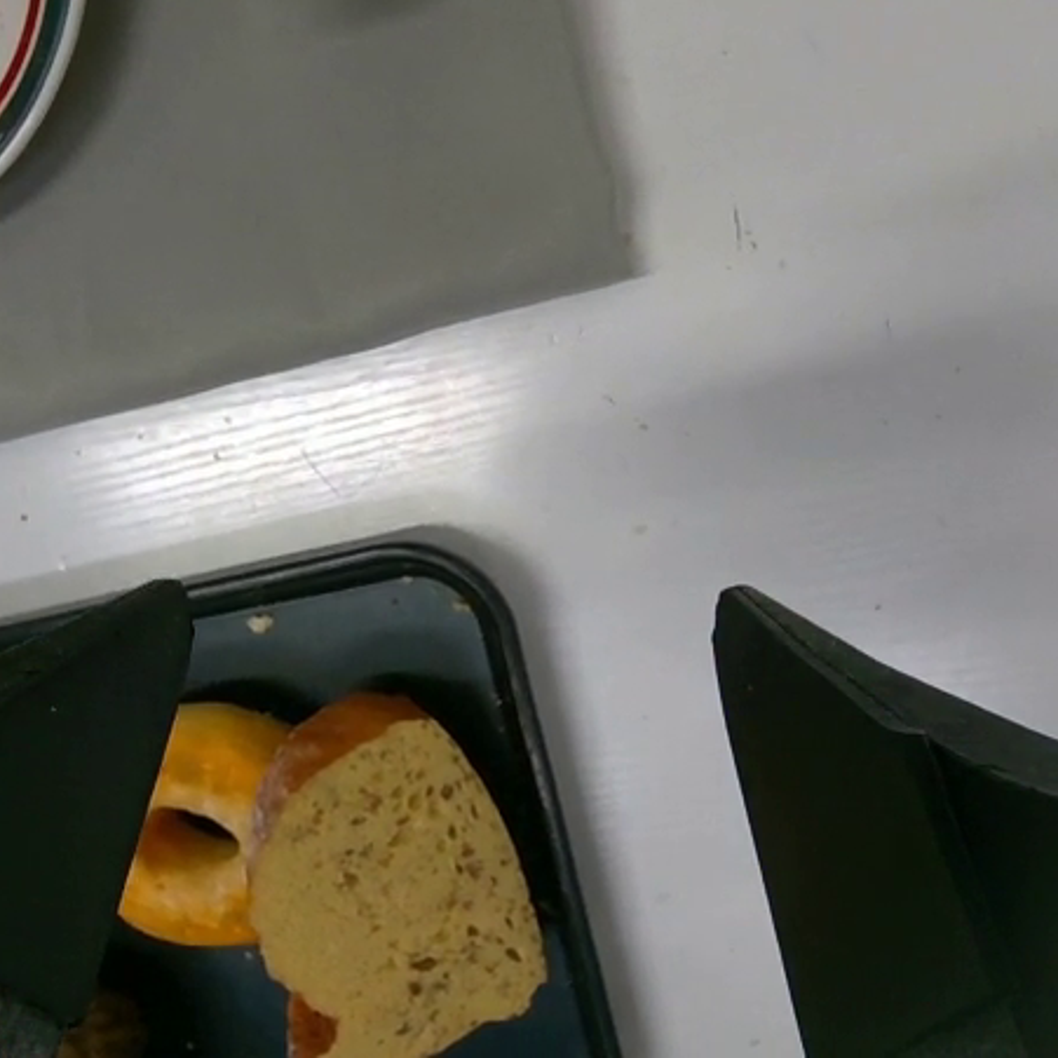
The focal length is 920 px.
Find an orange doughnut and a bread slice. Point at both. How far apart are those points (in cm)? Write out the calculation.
Orange doughnut: at (188, 876), depth ~ 31.2 cm
Bread slice: at (397, 923), depth ~ 28.8 cm
Gap in the image plane ~ 7.4 cm
Depth gap = 31.2 - 28.8 = 2.4 cm
Total distance = sqrt(gap in the image plane**2 + depth gap**2) = sqrt(7.4**2 + 2.4**2) = 7.8 cm
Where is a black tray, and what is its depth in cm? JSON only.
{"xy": [392, 618], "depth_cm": 32.0}
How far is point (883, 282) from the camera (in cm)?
27.9
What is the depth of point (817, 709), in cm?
10.3
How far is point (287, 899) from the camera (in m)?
0.274
